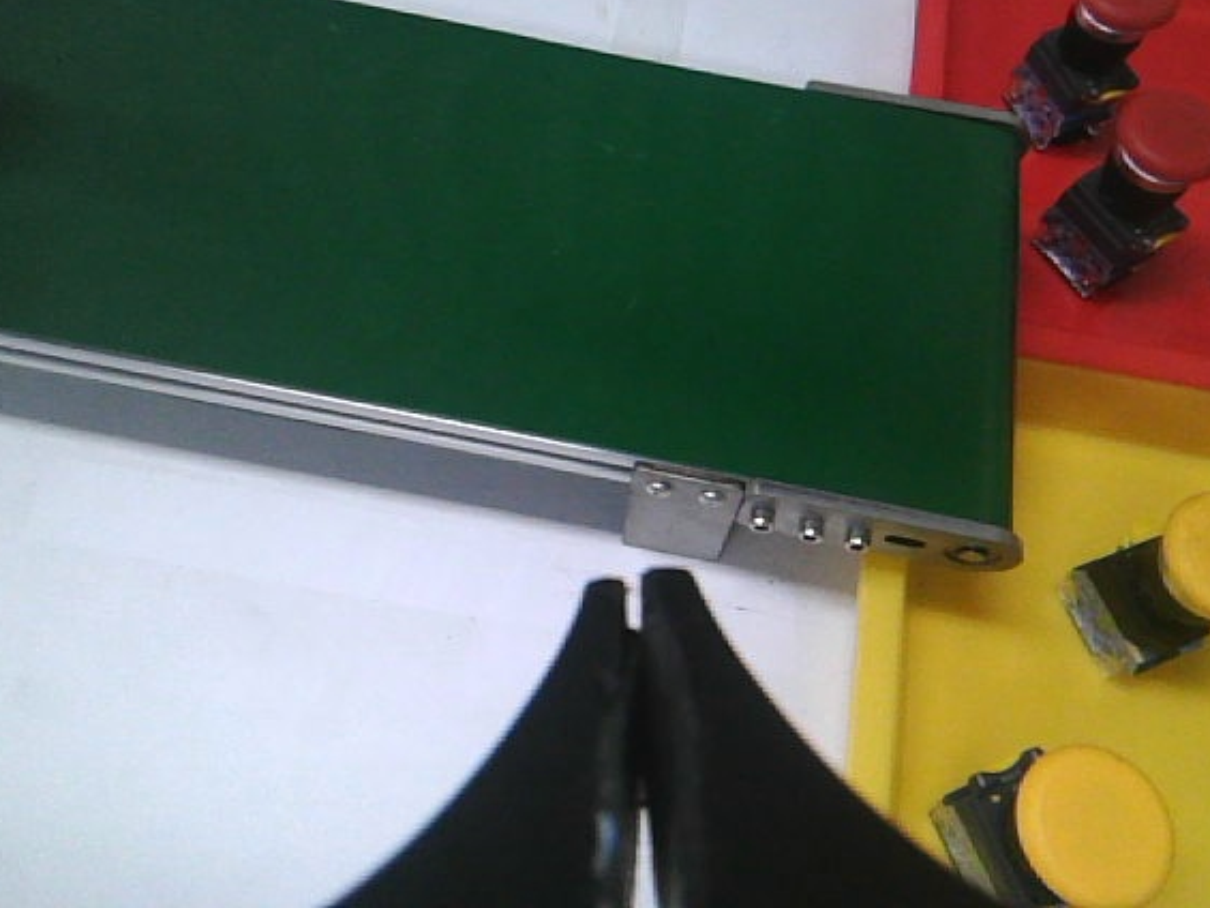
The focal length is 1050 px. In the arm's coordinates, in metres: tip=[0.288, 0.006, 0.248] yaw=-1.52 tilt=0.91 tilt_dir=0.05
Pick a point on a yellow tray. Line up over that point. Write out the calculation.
Yellow tray: pixel (975, 671)
Going straight down, the gripper lands at: (652, 882)
Error right in the image ≈ 0.107 m
Error up in the image ≈ 0.060 m
Image right, in the arm's axes = (cos(yaw), sin(yaw)) = (cos(-1.52), sin(-1.52)) = (0.051, -0.999)
Image up, in the arm's axes = (-sin(yaw), cos(yaw)) = (0.999, 0.051)
Move = error right * image right + error up * image up = 0.107 * (0.051, -0.999) + 0.060 * (0.999, 0.051) = (0.065, -0.104) m
New position = tip + move = (0.288, 0.006) + (0.065, -0.104) = (0.353, -0.098) m
Length of the move = sqrt(0.065^2 + (-0.104)^2) = 0.123 m
Lined up before the move (within 0.02 m)? 0.123 >= 0.02, so no
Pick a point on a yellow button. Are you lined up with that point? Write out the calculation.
Yellow button: pixel (1095, 831)
Going straight down, the gripper lands at: (652, 882)
Error right in the image ≈ 0.107 m
Error up in the image ≈ 0.002 m
Image right, in the arm's axes = (cos(yaw), sin(yaw)) = (cos(-1.52), sin(-1.52)) = (0.051, -0.999)
Image up, in the arm's axes = (-sin(yaw), cos(yaw)) = (0.999, 0.051)
Move = error right * image right + error up * image up = 0.107 * (0.051, -0.999) + 0.002 * (0.999, 0.051) = (0.007, -0.107) m
New position = tip + move = (0.288, 0.006) + (0.007, -0.107) = (0.295, -0.101) m
Length of the move = sqrt(0.007^2 + (-0.107)^2) = 0.107 m
Lined up (within 0.02 m)? 0.107 >= 0.02, so no
